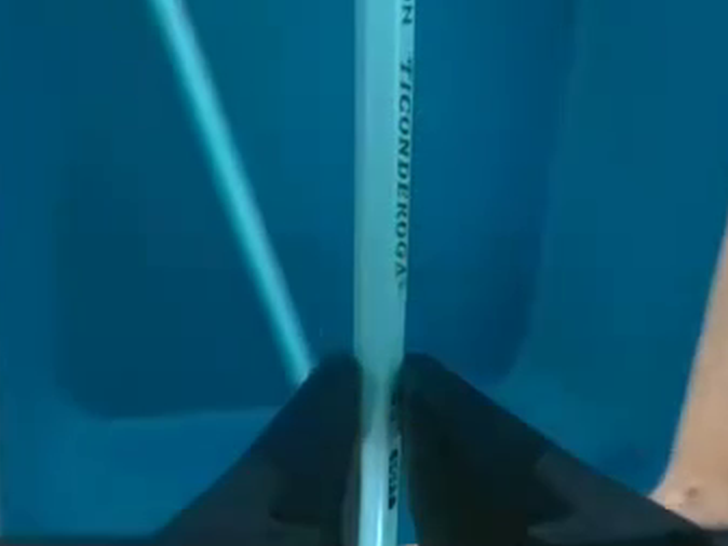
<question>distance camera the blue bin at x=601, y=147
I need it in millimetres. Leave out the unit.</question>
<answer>228</answer>
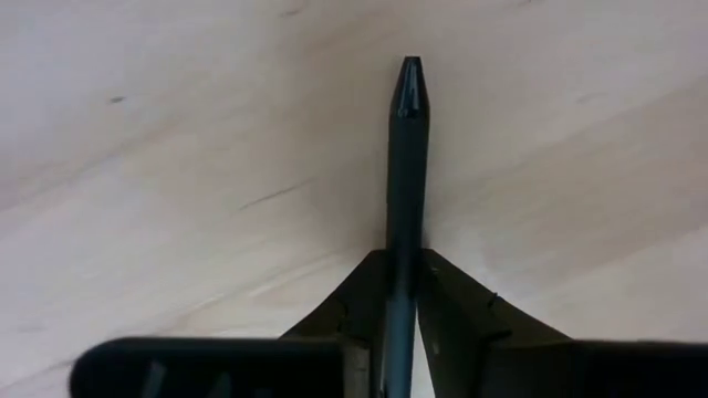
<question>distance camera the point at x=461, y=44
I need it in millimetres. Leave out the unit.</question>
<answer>65</answer>
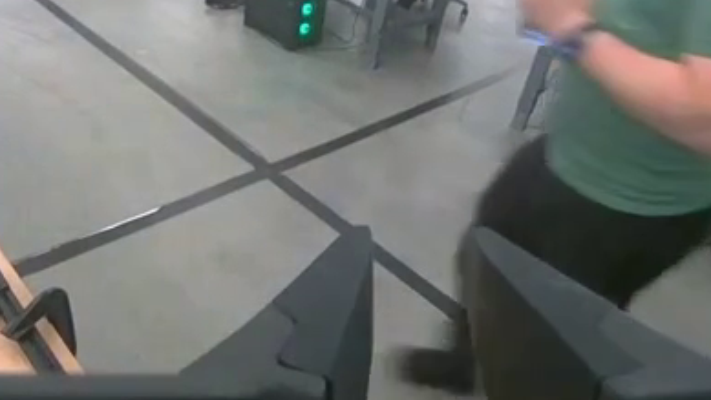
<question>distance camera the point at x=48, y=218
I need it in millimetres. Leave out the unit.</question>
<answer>2135</answer>
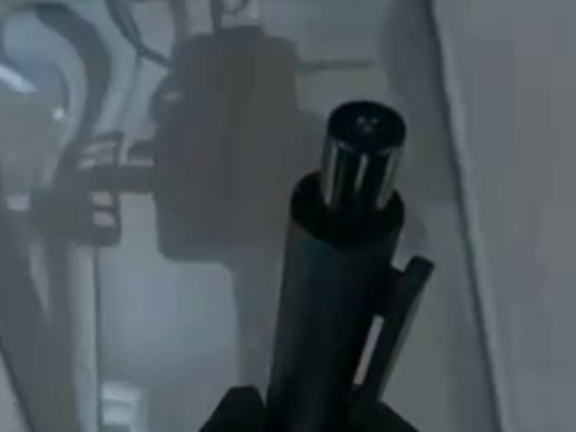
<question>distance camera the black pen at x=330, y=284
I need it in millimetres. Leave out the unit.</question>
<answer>75</answer>
